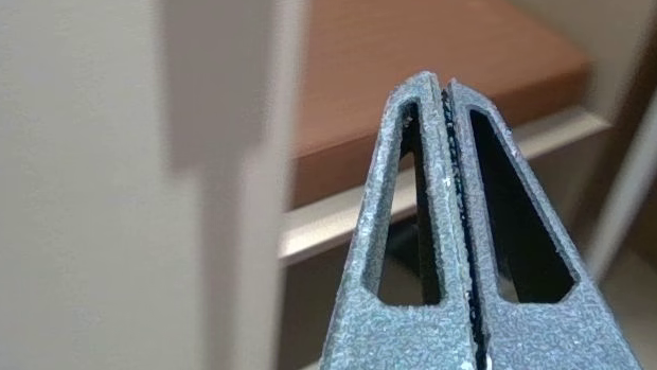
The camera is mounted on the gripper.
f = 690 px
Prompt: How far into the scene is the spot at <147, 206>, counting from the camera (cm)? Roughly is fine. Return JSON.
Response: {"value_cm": 48}

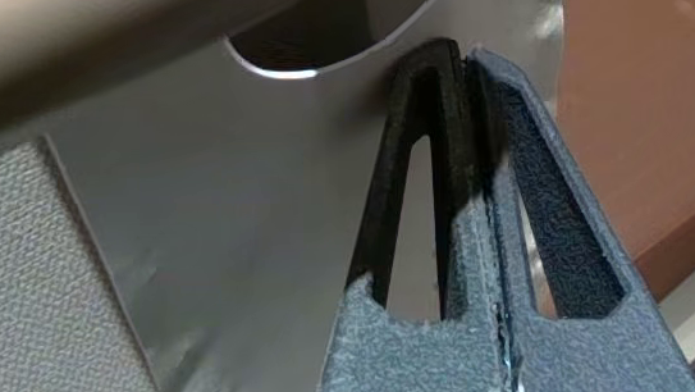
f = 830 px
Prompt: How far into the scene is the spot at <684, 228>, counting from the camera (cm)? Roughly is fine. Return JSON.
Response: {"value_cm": 67}

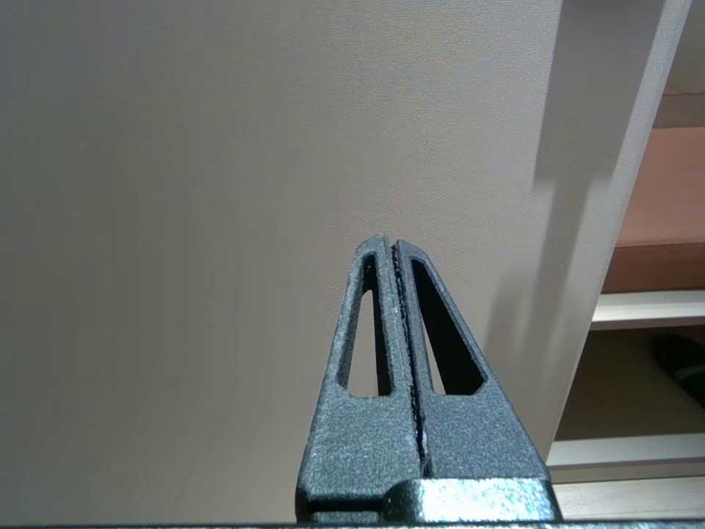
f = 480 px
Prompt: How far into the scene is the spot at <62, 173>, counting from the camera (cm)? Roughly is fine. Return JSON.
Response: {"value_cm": 41}

